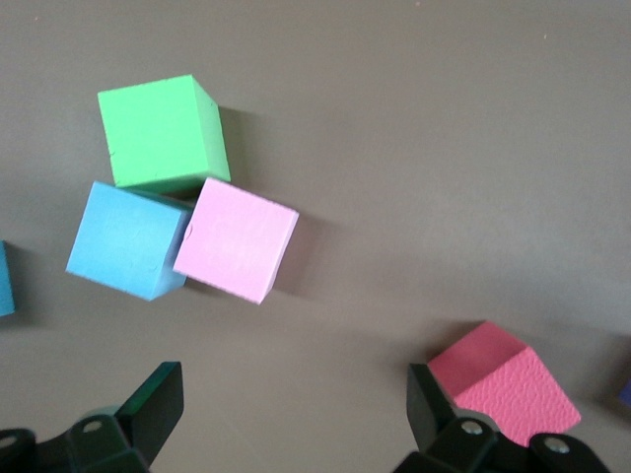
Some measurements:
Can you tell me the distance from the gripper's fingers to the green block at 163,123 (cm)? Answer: ~17.4cm
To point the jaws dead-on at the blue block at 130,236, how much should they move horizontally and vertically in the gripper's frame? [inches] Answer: 4.3in left and 2.3in up
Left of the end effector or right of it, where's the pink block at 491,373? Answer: Right
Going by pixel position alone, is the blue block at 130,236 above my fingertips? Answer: Yes
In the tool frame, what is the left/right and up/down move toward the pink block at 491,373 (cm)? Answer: 11.9cm right and 2.9cm down
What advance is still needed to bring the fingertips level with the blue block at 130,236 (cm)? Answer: ~8.2cm
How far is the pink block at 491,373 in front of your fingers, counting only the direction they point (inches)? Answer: ~2.9in
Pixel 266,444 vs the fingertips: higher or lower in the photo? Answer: Lower
